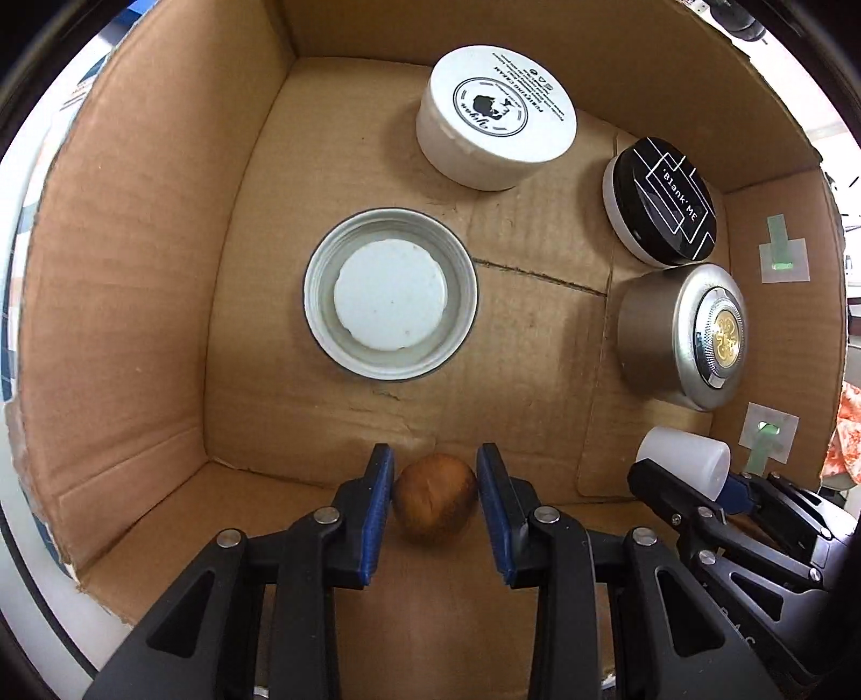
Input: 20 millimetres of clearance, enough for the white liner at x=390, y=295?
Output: No.
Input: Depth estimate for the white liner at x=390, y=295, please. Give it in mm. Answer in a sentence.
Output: The camera is separated from the white liner at x=390, y=295 by 124 millimetres.
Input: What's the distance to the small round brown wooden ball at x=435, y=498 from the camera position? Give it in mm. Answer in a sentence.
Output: The camera sees the small round brown wooden ball at x=435, y=498 at a depth of 106 millimetres.
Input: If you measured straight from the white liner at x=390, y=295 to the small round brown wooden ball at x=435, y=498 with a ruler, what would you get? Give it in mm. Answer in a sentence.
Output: The real-world distance between the white liner at x=390, y=295 and the small round brown wooden ball at x=435, y=498 is approximately 75 millimetres.
